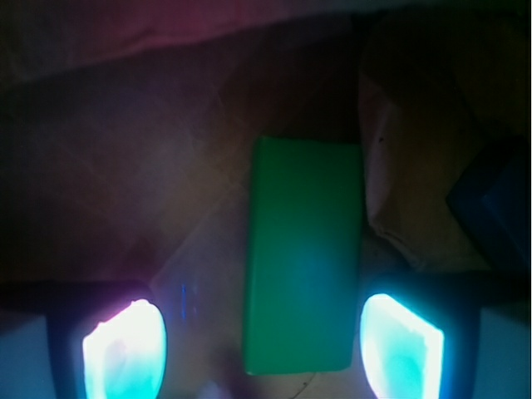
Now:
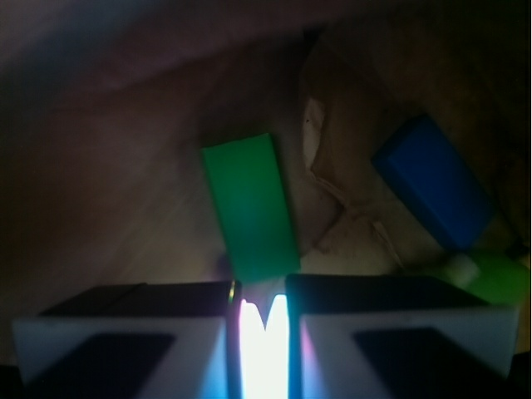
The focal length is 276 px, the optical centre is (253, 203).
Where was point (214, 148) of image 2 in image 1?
moved
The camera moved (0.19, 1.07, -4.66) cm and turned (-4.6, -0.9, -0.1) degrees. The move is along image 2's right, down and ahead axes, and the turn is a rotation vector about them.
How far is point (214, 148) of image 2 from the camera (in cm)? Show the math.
In image 1: it moved, so can't triangulate
Estimated depth ≈ 9.3 cm
